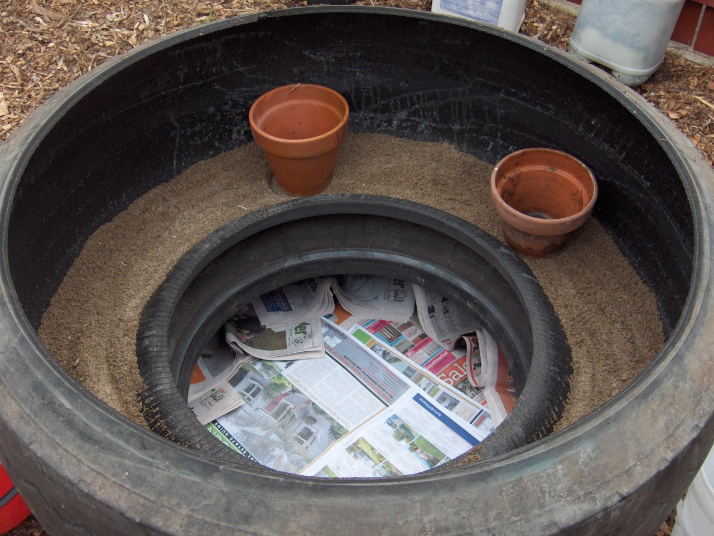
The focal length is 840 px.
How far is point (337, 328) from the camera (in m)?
1.375
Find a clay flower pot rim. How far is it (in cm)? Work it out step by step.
Pixel: (540, 220)
Opposite edges: (491, 178), (593, 201)
Size in the image = √((593 - 491)² + (201 - 178)²) = 105 px
Real size ≈ 14.1 cm
Depth = focal length × real size / size in the image = 840 × 14.1 / 105 = 112.8 cm
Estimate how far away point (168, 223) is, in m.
1.229
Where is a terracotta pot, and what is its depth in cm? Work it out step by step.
Pixel: (300, 134)
Opposite edges: (295, 85), (306, 194)
Size in the image = √((306 - 295)² + (194 - 85)²) = 110 px
Real size ≈ 16.6 cm
Depth = focal length × real size / size in the image = 840 × 16.6 / 110 = 126.8 cm
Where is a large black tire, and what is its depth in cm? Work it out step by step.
Pixel: (351, 252)
Opposite edges: (150, 298), (550, 306)
Size in the image = √((550 - 150)² + (306 - 298)²) = 400 px
Real size ≈ 58.6 cm
Depth = focal length × real size / size in the image = 840 × 58.6 / 400 = 123.1 cm
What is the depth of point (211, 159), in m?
1.320
